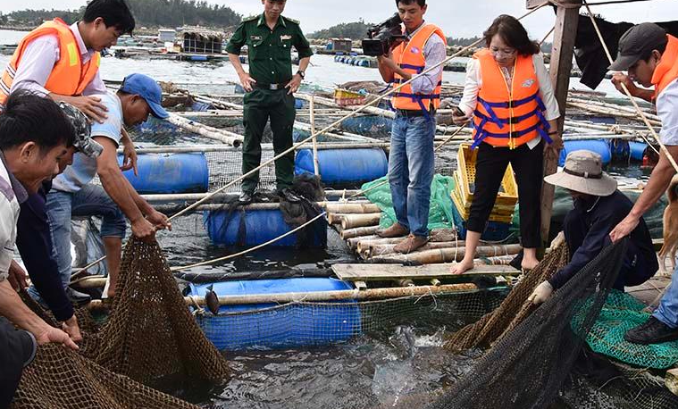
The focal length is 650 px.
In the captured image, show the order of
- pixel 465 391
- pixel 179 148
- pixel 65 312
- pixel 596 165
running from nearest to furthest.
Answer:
pixel 465 391 < pixel 65 312 < pixel 596 165 < pixel 179 148

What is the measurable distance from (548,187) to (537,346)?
3.38 m

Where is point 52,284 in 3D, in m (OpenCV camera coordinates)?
(-1.68, 0.47, 3.82)

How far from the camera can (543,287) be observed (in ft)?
14.8

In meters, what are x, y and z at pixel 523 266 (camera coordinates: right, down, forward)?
(1.68, 0.57, 5.91)

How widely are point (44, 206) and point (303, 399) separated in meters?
2.17

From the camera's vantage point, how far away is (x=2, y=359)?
84.3 inches

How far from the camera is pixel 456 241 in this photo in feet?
22.1

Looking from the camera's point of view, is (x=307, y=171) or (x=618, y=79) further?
(x=307, y=171)

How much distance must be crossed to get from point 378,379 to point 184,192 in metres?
5.90

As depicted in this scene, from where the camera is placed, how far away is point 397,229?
23.3 feet

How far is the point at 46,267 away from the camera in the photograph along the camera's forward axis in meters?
3.81

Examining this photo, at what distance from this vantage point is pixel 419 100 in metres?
6.39

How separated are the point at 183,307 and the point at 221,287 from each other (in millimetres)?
1083

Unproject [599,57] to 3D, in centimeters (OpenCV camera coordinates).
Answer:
(254, -143, 639)

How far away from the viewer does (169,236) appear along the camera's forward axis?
8885 mm

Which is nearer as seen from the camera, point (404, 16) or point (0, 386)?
point (0, 386)

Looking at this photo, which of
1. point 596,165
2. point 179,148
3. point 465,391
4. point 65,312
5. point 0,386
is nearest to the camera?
point 0,386

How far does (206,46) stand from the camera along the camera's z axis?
48211 millimetres

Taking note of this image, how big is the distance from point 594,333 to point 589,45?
3.16 meters

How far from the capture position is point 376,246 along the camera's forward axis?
268 inches

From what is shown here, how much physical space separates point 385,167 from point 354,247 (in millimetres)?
4776

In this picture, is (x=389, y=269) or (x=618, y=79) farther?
(x=389, y=269)
